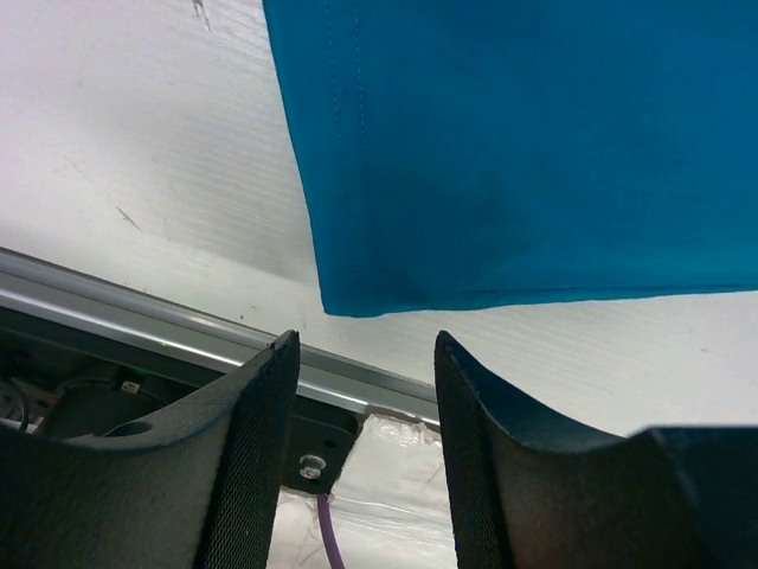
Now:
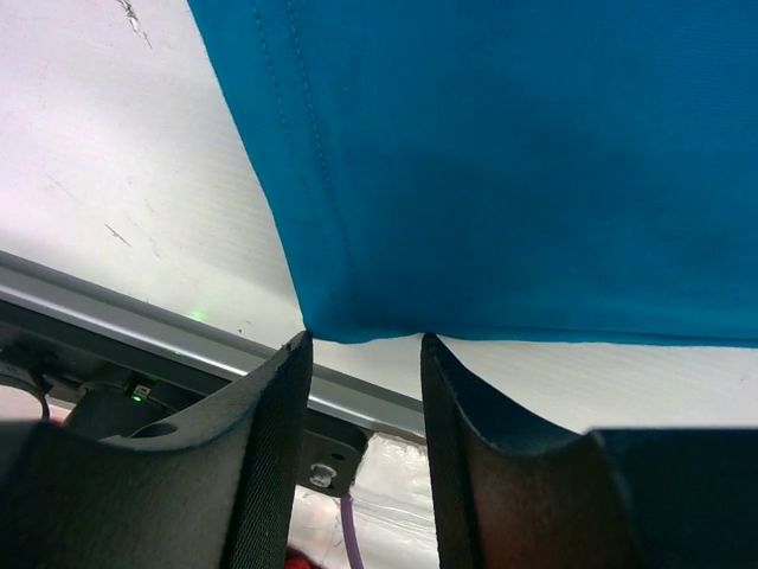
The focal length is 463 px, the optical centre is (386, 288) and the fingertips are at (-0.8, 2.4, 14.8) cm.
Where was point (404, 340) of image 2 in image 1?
[412, 314]
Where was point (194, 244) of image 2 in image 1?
[211, 225]
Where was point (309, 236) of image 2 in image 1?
[336, 211]
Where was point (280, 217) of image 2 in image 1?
[309, 194]
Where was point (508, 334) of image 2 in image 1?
[510, 299]
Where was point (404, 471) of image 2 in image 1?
[397, 452]
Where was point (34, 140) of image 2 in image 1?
[60, 119]
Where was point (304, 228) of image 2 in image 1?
[333, 203]
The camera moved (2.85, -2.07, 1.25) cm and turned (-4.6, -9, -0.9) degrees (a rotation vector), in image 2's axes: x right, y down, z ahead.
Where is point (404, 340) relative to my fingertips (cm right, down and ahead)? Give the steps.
Match in image 1: (412, 314)
Lens distortion: small
Without the rotation = (412, 314) rotated by (4.6, 9, 0.9) degrees = (486, 278)
Parallax in x = 486 - 404 = 82 px
Pixels from centre = 486 - 386 = 100 px
Depth = (focal length * move right - pixels from centre * move ahead) / parallax = (463 * 2.85 - 100 * 1.25) / 82 = (1319.55 - 125) / 82 = 1194.55 / 82 = 14.6 cm
Right of the camera = (x - centre x) * depth / focal length = (404 - 386) * 14.6 / 463 = 0.6 cm
Down from the camera = (y - centre y) * depth / focal length = (340 - 288) * 14.6 / 463 = 1.6 cm
From the fingertips = (right, down, depth) - fingertips = (0.6, 1.6, 14.6) - (-0.8, 2.4, 14.8) = (1.4, -0.8, -0.2) cm
Between the fingers? yes
